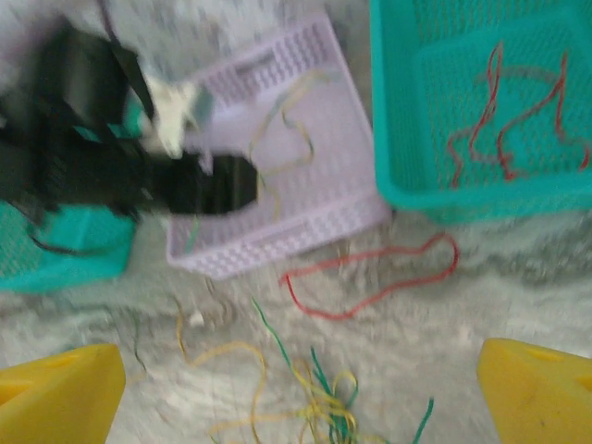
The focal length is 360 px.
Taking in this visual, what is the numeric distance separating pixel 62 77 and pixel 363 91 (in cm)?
39.6

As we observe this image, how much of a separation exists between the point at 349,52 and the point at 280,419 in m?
0.523

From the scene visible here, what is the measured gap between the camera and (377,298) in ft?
1.207

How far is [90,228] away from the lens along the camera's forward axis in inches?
18.39

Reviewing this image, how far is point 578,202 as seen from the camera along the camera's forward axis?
306 mm

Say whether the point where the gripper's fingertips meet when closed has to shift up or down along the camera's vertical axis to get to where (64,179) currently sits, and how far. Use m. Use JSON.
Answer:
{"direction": "up", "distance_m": 0.064}

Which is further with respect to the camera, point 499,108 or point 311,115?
point 311,115

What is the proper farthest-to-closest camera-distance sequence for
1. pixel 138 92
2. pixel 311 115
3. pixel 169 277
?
pixel 311 115 > pixel 169 277 > pixel 138 92

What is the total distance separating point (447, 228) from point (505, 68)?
225 millimetres

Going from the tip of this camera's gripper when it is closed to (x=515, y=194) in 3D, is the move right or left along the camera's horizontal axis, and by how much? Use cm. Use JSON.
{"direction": "right", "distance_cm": 15.5}

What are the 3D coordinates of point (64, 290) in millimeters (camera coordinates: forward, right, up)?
(578, -376, -111)

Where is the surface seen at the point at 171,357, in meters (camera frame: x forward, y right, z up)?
(0.434, -0.152, -0.163)

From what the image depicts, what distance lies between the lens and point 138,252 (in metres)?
0.551

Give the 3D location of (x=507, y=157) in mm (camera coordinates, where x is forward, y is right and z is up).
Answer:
(379, 222, 69)

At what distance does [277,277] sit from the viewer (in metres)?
0.428

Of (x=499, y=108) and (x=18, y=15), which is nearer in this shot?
(x=499, y=108)

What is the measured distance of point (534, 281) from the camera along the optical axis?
0.318 m

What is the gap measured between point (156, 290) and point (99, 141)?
28.6 centimetres

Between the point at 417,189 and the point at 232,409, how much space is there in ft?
0.978

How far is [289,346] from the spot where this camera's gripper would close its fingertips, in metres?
0.303

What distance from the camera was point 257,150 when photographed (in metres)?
0.548

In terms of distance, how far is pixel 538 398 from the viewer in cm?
7.3

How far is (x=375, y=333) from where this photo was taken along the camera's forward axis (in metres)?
0.352

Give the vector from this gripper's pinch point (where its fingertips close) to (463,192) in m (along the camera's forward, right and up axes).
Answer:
(0.178, 0.125, 0.058)

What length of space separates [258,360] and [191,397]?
0.089m

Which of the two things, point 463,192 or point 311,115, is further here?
point 311,115

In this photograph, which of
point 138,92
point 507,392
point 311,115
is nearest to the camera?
point 507,392
